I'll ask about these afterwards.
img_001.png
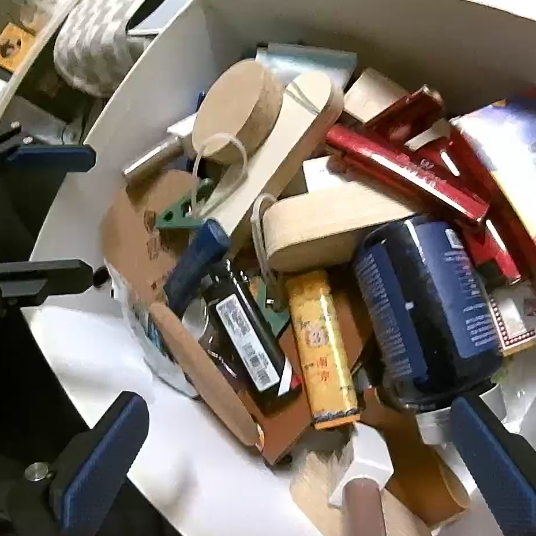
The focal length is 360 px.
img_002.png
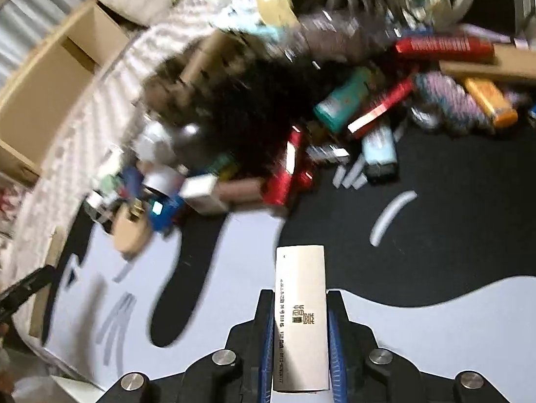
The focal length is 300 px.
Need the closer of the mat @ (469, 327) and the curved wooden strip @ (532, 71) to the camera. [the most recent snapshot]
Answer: It looks like the mat is nearer.
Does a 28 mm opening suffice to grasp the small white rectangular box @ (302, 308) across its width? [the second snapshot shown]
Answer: yep
